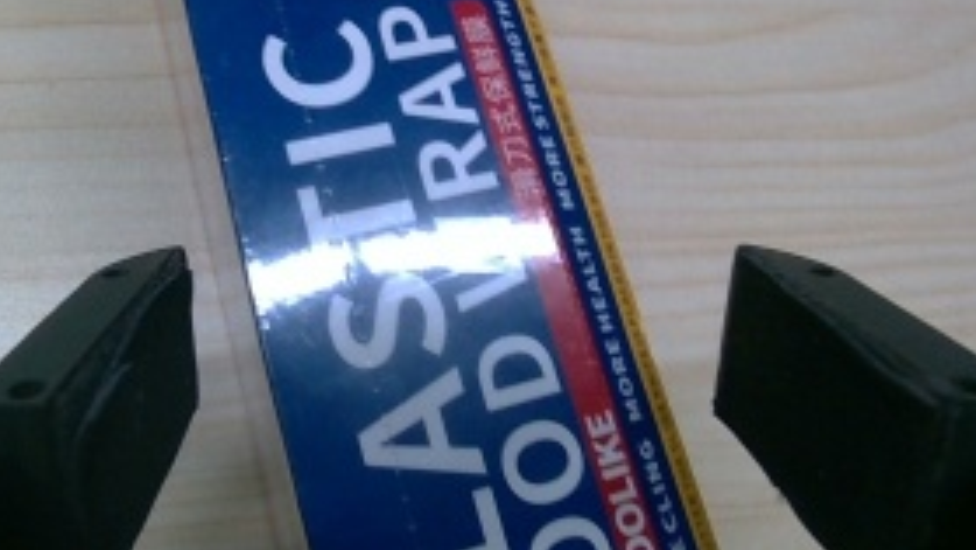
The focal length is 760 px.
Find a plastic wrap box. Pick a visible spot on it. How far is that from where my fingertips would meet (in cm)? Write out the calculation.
Where the fingertips would meet: pixel (449, 296), depth ≈ 11.4 cm
Plastic wrap box: pixel (432, 246), depth ≈ 9.3 cm
Ahead = object depth - fingertip depth = 9.3 - 11.4 = -2.1 cm
Right of the fingertips ≈ -0.4 cm
Down from the fingertips ≈ -0.7 cm
Distance = sqrt(ahead^2 + right^2 + down^2) = sqrt((-2.1)^2 + (-0.4)^2 + (-0.7)^2) = 2.2 cm
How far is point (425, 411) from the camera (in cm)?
8.8
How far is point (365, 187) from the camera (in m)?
0.094
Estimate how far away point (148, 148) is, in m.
0.145
